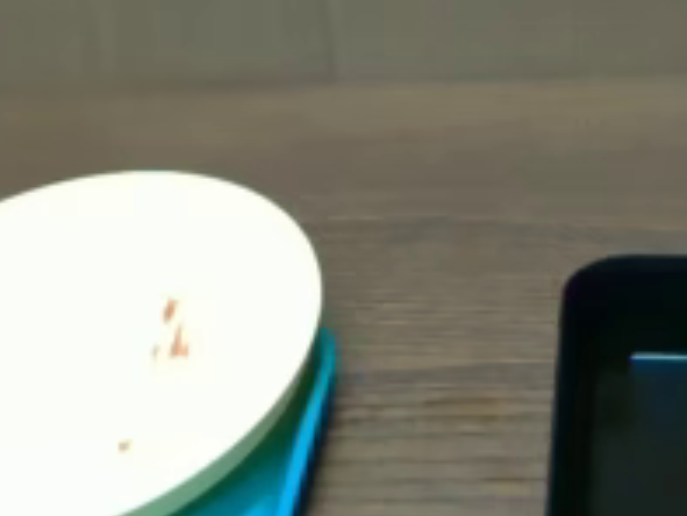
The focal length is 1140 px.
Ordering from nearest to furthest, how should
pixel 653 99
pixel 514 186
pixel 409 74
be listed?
1. pixel 514 186
2. pixel 653 99
3. pixel 409 74

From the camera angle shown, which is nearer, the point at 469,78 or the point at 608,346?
the point at 608,346

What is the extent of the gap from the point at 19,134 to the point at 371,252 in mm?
254

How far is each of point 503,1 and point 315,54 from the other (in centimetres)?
11.4

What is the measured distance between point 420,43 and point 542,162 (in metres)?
0.13

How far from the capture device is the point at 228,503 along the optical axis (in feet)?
1.20

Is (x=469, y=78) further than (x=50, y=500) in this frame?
Yes

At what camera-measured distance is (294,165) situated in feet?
1.86

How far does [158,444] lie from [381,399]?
3.09 inches

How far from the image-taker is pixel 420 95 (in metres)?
0.62

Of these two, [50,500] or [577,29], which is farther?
[577,29]

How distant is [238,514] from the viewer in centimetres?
36.0

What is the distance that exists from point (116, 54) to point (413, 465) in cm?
38.8

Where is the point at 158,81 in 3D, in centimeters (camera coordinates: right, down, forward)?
(-11.1, -10.7, 67.8)

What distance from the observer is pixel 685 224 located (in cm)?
47.8

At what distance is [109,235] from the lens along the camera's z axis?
1.554 ft

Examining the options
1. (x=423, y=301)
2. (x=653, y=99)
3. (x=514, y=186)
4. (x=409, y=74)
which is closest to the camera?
(x=423, y=301)

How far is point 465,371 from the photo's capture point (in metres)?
0.41

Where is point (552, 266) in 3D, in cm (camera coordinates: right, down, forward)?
(8.6, 0.3, 46.4)

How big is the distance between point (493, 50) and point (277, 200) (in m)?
0.17

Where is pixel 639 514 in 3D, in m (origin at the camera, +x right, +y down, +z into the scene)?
(0.087, 0.074, 0.340)

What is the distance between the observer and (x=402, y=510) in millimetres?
359

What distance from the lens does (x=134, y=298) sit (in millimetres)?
446
